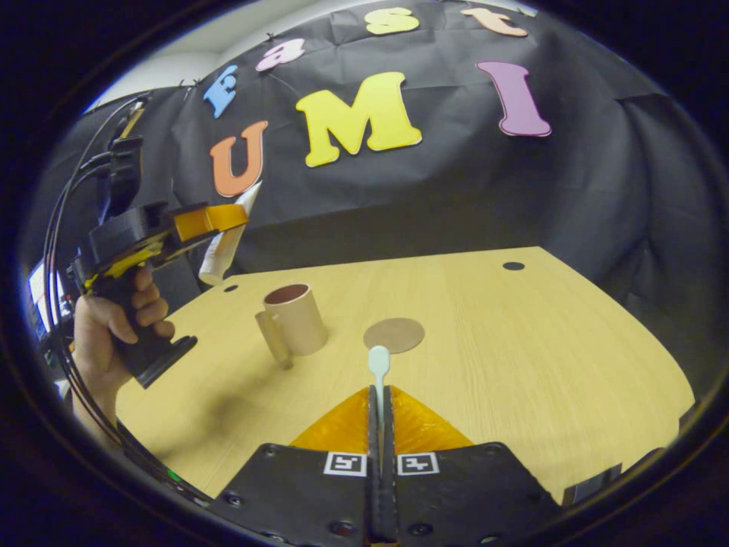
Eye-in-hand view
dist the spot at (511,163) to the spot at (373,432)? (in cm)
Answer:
around 67.5 centimeters
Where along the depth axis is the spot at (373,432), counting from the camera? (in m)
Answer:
around 0.087 meters
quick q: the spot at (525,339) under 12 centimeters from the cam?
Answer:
no
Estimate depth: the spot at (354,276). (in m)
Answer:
around 0.653 meters
